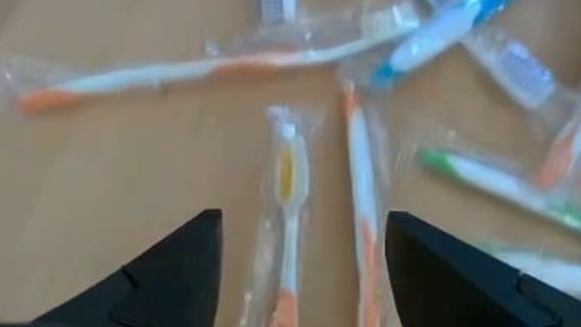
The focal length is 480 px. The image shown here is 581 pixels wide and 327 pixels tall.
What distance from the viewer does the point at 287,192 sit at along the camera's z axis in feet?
0.692

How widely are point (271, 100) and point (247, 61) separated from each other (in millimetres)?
20

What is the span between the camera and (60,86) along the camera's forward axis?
192 mm

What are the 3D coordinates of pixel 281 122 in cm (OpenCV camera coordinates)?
(-0.4, -1.8, 21.6)

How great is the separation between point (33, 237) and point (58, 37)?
0.280 feet

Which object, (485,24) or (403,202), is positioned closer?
(403,202)

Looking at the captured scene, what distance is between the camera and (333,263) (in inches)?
8.27

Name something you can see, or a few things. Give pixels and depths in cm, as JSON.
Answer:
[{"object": "wrapped orange toothbrush", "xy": [291, 232], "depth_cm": 20.8}]

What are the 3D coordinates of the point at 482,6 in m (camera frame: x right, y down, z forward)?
(0.093, -0.077, 0.238)

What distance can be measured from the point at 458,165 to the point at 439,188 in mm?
13

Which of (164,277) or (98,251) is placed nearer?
(164,277)

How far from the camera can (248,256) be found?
0.203 m

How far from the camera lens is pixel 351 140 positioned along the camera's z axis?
8.55 inches

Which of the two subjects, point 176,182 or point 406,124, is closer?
point 176,182

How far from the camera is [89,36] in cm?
20.4

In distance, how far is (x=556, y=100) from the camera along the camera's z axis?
0.237m

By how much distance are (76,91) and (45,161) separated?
31mm

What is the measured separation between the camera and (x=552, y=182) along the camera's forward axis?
0.732 ft
